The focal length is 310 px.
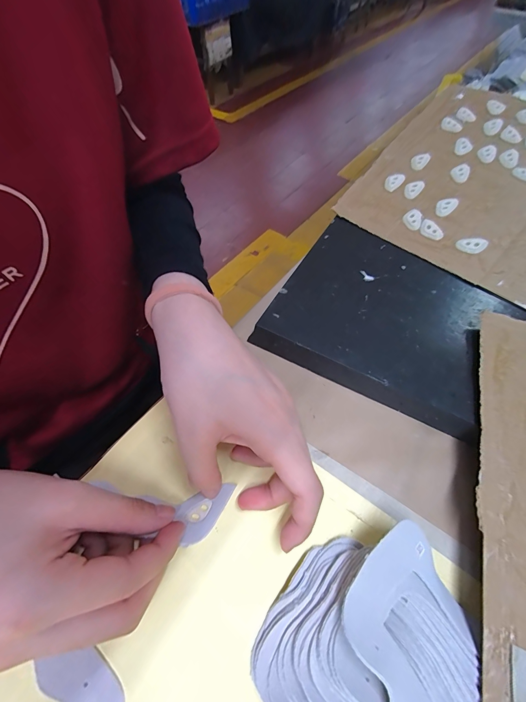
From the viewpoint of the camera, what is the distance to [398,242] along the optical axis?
0.306 meters

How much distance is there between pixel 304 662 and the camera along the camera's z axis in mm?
146

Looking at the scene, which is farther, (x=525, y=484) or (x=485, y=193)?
(x=485, y=193)

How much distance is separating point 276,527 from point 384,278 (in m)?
0.222

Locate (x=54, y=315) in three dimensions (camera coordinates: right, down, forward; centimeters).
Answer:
(-15.9, -2.7, 23.5)

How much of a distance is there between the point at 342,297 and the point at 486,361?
116 mm

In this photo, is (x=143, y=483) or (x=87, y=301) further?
(x=87, y=301)

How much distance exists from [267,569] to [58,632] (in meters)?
0.106

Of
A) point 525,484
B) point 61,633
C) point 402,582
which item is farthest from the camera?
point 525,484

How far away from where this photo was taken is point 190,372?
6.90 inches

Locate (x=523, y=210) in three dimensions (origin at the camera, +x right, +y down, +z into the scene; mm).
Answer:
(245, -132, 290)

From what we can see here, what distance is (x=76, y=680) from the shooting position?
0.155 meters

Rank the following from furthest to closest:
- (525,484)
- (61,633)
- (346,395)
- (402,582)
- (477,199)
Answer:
(477,199)
(346,395)
(525,484)
(402,582)
(61,633)

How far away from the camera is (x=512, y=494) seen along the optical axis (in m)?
0.179

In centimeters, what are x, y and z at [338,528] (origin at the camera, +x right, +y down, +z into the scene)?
(4.8, 11.3, 19.5)

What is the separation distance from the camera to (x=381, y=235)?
1.038ft

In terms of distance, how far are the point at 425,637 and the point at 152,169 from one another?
0.373m

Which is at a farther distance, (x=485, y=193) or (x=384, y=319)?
(x=485, y=193)

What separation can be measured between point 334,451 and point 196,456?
0.102 metres

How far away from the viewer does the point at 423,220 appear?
1.005 feet

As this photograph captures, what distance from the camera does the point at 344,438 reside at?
0.226m

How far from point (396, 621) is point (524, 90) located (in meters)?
0.524

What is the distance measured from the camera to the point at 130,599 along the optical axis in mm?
155
